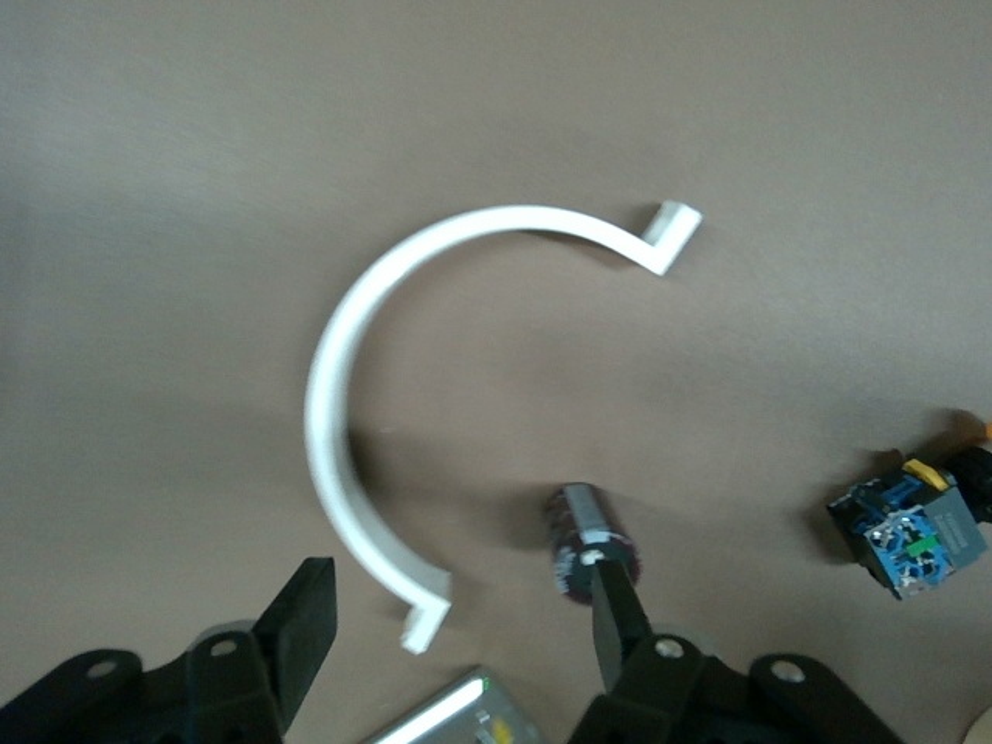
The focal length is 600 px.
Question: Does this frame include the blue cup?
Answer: no

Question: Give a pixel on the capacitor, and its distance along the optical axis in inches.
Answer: <586, 544>, 7.9 inches

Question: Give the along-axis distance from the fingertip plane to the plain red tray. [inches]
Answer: I can't find the plain red tray in this picture.

